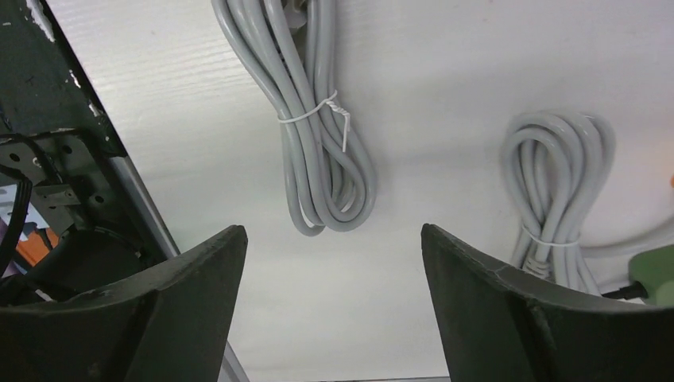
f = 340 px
1. fingertips to the green plug, forward component along the gripper's axis only?
35 millimeters
2. Exercise: find the lateral displacement from the fingertips to the green plug.
233 millimeters right
